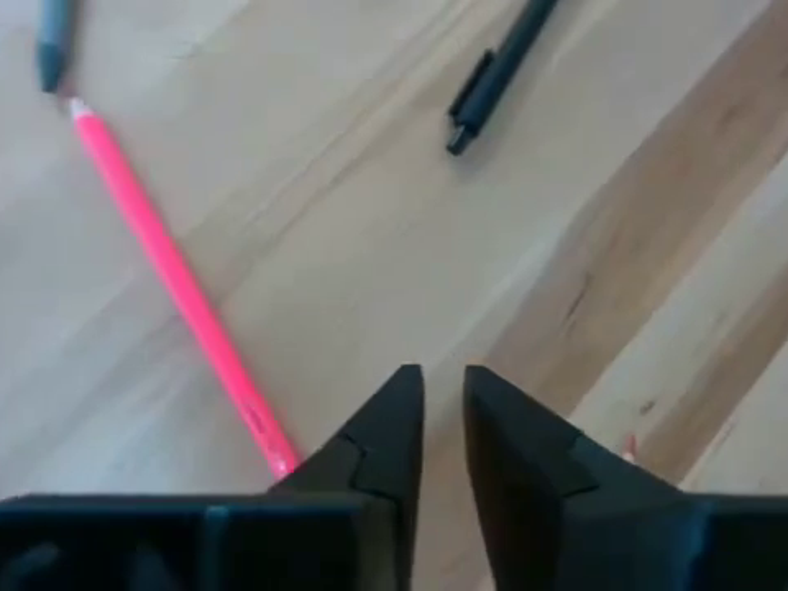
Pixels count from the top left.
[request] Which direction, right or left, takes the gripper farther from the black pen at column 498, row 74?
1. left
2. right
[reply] 1. left
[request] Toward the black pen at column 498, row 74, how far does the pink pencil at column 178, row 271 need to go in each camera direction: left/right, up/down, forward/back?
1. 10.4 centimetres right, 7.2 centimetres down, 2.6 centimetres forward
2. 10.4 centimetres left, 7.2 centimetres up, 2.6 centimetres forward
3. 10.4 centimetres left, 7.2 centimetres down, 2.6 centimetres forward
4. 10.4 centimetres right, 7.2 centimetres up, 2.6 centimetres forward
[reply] 4. 10.4 centimetres right, 7.2 centimetres up, 2.6 centimetres forward
